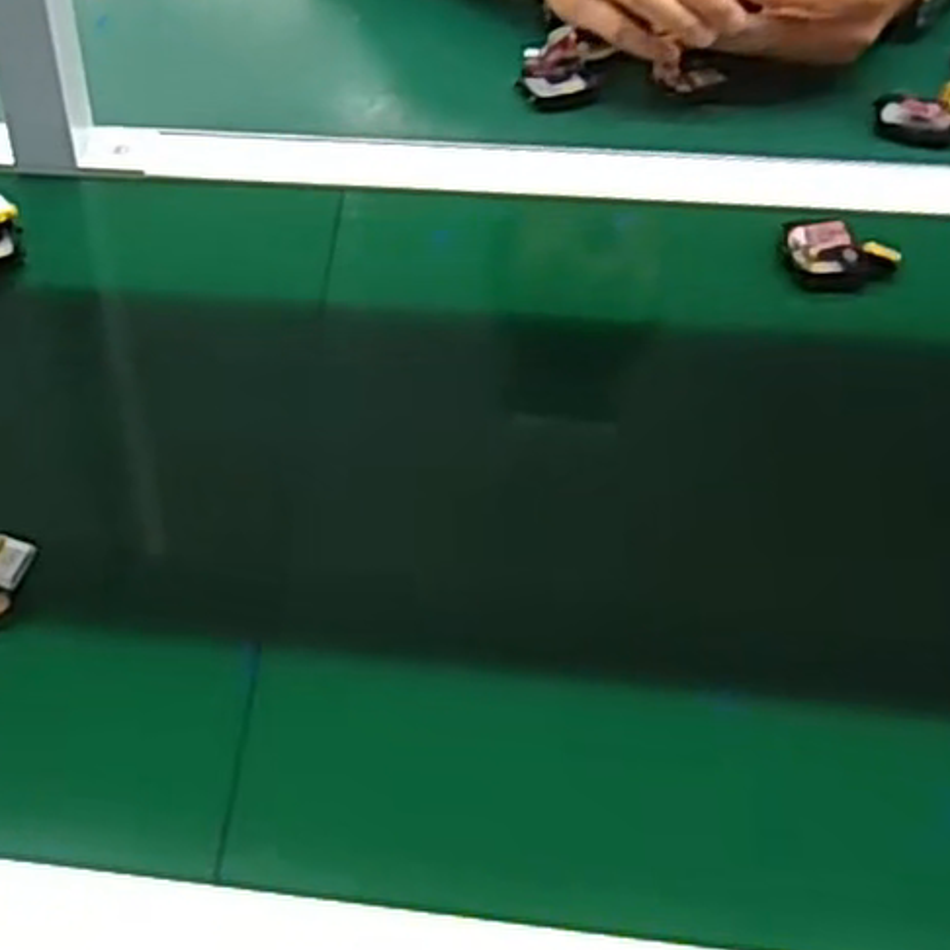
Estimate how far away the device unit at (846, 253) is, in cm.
65.9
